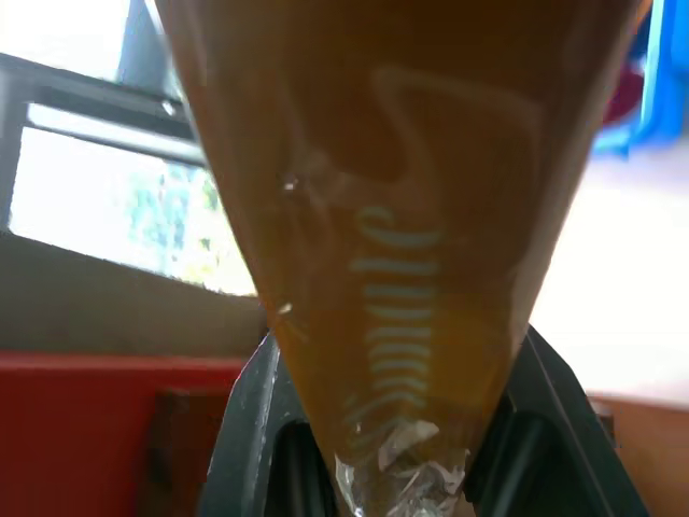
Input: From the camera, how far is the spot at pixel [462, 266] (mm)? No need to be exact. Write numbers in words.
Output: fifty-seven millimetres
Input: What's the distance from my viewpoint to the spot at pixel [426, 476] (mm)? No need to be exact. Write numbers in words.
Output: sixty-two millimetres
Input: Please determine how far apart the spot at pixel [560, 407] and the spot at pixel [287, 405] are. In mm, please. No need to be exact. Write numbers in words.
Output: forty millimetres
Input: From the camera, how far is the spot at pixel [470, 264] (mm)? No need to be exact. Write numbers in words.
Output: fifty-seven millimetres
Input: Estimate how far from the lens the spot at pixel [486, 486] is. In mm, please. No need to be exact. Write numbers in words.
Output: sixty-five millimetres
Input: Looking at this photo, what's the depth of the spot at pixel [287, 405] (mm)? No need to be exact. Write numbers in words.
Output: sixty-four millimetres
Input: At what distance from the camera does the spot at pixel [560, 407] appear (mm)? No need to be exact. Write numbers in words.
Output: sixty-one millimetres
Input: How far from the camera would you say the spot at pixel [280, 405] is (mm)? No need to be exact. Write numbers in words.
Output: sixty-four millimetres
